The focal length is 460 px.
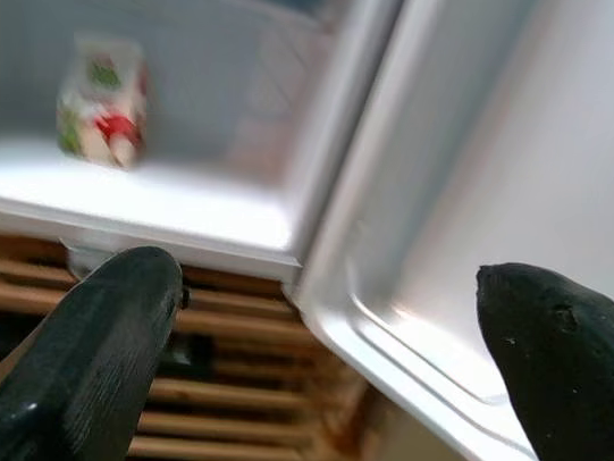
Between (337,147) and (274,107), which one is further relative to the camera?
(274,107)

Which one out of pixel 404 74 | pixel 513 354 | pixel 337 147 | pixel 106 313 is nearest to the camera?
pixel 106 313

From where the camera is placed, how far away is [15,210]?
1.157 ft

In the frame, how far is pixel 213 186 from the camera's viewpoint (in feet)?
1.54

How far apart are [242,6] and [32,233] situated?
291 mm

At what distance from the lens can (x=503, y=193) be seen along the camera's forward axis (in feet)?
0.82

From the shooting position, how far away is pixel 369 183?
0.823 feet

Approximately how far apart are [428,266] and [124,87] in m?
0.32

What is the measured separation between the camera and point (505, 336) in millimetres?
91

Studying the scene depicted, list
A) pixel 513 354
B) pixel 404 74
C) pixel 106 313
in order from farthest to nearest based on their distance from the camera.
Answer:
pixel 404 74, pixel 513 354, pixel 106 313

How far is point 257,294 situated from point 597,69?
0.963 ft

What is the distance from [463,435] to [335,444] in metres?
0.30

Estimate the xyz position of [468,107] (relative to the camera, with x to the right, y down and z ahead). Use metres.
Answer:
(0.085, -0.065, 0.246)

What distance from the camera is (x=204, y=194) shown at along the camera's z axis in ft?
1.47

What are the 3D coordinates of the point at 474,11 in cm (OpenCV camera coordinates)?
(7.8, -10.2, 21.8)

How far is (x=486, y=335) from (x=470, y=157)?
0.18 m

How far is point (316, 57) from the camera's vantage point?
455 mm

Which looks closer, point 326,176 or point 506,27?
point 506,27

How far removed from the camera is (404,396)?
251 millimetres

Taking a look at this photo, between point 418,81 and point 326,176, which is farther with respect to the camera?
point 326,176

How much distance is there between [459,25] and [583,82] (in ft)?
0.21

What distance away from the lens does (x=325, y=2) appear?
457mm

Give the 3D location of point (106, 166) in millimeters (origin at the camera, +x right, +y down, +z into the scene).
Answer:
(-192, -61, 433)
